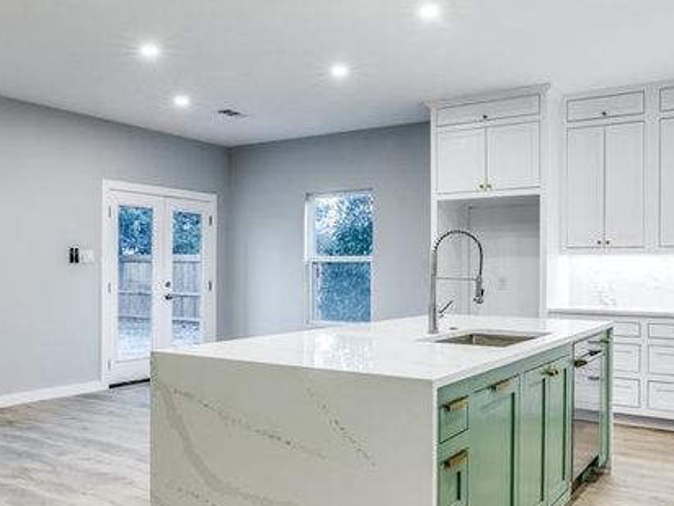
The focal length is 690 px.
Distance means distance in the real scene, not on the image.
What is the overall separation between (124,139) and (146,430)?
3.40m

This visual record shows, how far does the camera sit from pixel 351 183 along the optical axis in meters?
7.69

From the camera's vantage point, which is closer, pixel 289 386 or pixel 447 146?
pixel 289 386

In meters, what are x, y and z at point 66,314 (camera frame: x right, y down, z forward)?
(-2.66, 0.61, 6.64)

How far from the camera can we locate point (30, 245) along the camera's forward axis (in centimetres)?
635

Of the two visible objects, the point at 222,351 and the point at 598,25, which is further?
the point at 598,25

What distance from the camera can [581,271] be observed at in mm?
6247

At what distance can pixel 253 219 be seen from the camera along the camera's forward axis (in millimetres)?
8438

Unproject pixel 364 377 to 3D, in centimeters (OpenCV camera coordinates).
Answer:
(8, 38, 209)

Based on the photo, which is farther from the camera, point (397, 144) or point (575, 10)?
point (397, 144)

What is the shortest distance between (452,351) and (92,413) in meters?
4.20

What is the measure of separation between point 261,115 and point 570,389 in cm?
448

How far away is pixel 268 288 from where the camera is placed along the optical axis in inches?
326

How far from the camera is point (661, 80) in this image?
5639 mm

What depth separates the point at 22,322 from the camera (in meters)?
6.26

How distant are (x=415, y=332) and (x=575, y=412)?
967 millimetres

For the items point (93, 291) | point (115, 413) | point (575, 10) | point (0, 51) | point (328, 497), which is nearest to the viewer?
point (328, 497)

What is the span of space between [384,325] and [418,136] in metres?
4.12

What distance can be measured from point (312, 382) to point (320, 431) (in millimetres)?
156

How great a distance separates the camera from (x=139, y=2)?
3987 mm

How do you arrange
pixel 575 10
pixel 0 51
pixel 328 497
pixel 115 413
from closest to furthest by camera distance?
pixel 328 497 → pixel 575 10 → pixel 0 51 → pixel 115 413

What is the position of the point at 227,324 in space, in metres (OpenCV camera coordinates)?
(-1.38, 0.90, 8.57)

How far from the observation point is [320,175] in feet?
25.9
